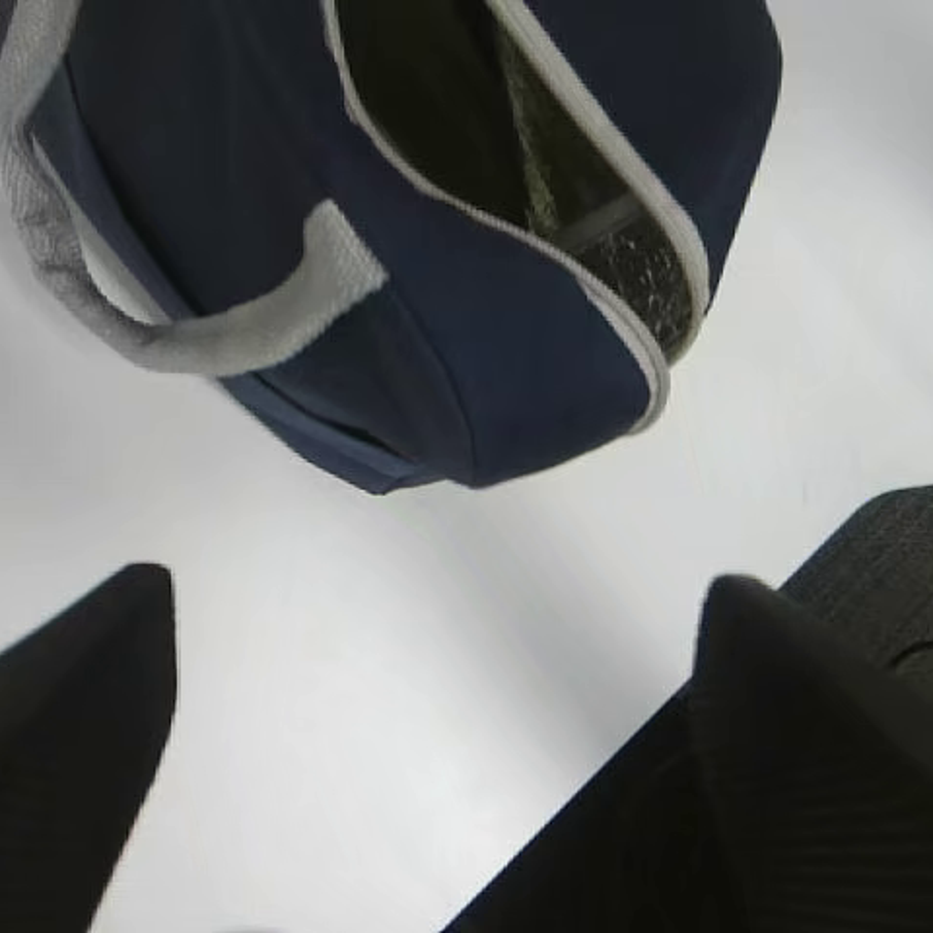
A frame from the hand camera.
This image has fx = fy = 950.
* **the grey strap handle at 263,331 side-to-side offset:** left by 4.3 centimeters
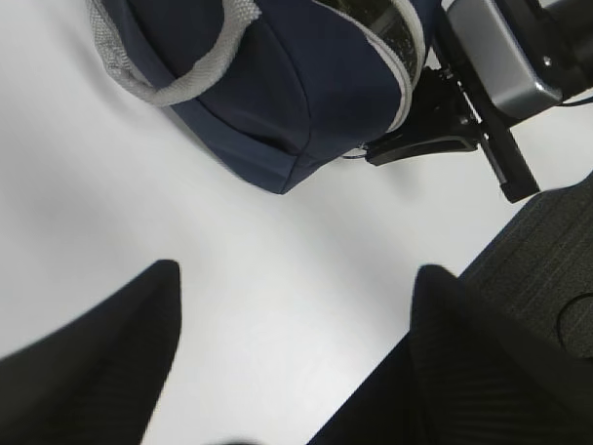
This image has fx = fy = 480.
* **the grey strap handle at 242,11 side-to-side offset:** left by 2.4 centimeters
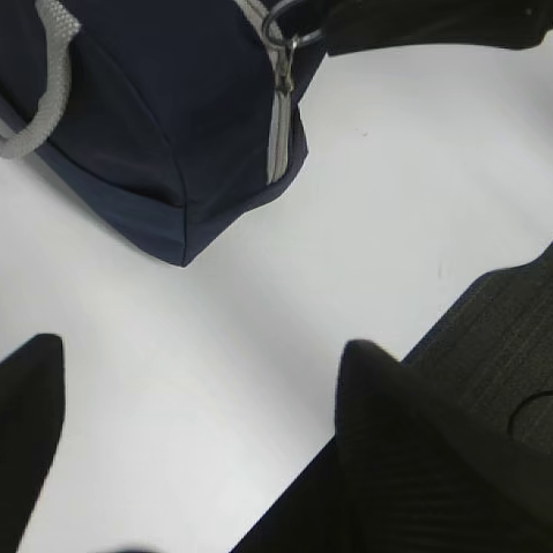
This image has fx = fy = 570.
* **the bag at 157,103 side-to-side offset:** left by 1.8 centimeters
